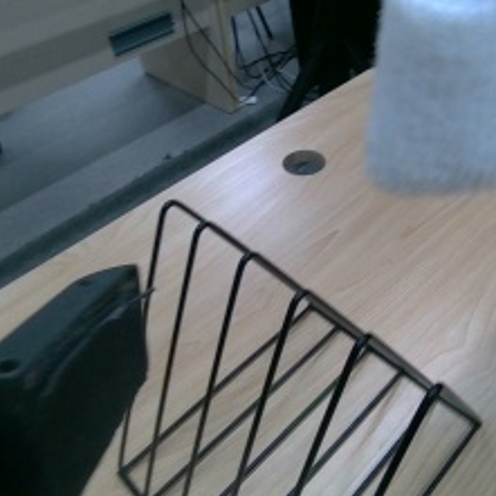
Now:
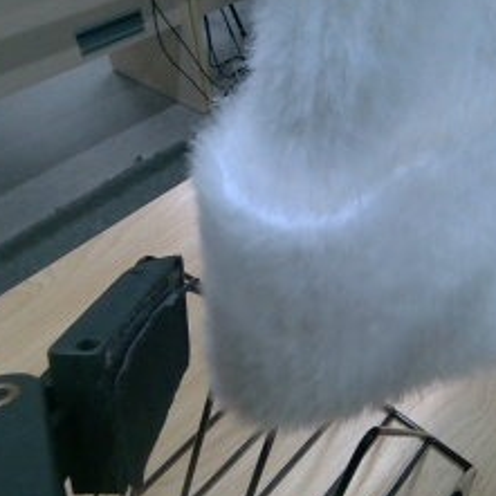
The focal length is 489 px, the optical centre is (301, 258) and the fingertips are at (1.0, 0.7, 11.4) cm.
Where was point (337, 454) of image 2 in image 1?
[342, 413]
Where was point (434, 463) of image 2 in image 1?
[440, 416]
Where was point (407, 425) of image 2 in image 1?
[417, 382]
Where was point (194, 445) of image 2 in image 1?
[202, 407]
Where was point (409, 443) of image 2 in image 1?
[414, 396]
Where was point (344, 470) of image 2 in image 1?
[345, 430]
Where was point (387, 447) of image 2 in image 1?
[393, 403]
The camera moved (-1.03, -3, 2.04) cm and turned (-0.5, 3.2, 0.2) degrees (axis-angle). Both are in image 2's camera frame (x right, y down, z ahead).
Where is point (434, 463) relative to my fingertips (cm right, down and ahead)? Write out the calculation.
Same point in image 1: (440, 416)
Lens distortion: small
Without the rotation = (440, 416) rotated by (0.5, -3.2, -0.2) degrees = (411, 409)
Shift in y = 409 − 463 = -54 px
Pixels from centre = 409 − 258 = 151 px
Depth = (focal length × move down − pixels from centre × move ahead) ÷ shift = (489 × (-3) − 151 × 2.04) ÷ (-54) = (-1467 − 308.04) ÷ (-54) = -1775.04 ÷ (-54) = 32.9 cm
Right of the camera = (x − centre x) × depth ÷ focal length = (434 − 301) × 32.9 ÷ 489 = 8.9 cm
Down from the camera = (y − centre y) × depth ÷ focal length = (463 − 258) × 32.9 ÷ 489 = 13.8 cm
Offset = (right, down, depth) − fingertips = (8.9, 13.8, 32.9) − (1.0, 0.7, 11.4) = (7.9, 13.1, 21.5) cm
Would closing now pinch that exact spot? no
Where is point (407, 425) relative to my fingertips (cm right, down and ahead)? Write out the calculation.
Same point in image 1: (417, 382)
Lens distortion: small
Without the rotation = (417, 382) rotated by (0.5, -3.2, -0.2) degrees = (389, 376)
Shift in y = 376 − 425 = -49 px
Pixels from centre = 376 − 258 = 118 px
Depth = (focal length × move down − pixels from centre × move ahead) ÷ shift = (489 × (-3) − 118 × 2.04) ÷ (-49) = (-1467 − 240.72) ÷ (-49) = -1707.72 ÷ (-49) = 34.9 cm
Right of the camera = (x − centre x) × depth ÷ focal length = (407 − 301) × 34.9 ÷ 489 = 7.6 cm
Down from the camera = (y − centre y) × depth ÷ focal length = (425 − 258) × 34.9 ÷ 489 = 11.9 cm
Offset = (right, down, depth) − fingertips = (7.6, 11.9, 34.9) − (1.0, 0.7, 11.4) = (6.6, 11.2, 23.5) cm
Would closing now pinch that exact spot? no
